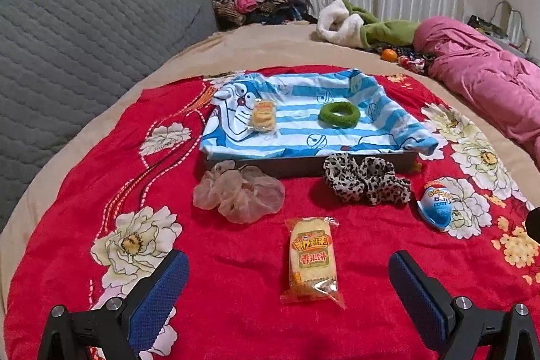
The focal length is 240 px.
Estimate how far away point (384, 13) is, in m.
2.001
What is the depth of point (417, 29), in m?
0.717
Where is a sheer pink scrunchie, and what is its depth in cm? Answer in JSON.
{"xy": [239, 192], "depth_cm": 25.5}
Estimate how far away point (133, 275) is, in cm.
20.3
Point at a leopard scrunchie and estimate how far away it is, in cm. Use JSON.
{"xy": [366, 179], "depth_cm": 27.3}
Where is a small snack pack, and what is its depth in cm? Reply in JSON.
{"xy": [263, 115], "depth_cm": 38.4}
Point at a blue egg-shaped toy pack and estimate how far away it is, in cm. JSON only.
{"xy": [437, 206], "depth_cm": 24.1}
